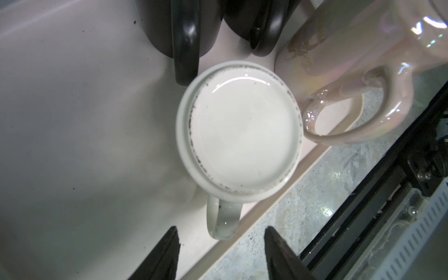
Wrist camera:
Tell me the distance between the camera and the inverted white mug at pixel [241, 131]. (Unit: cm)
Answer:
9.1
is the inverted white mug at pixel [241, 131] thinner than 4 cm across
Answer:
no
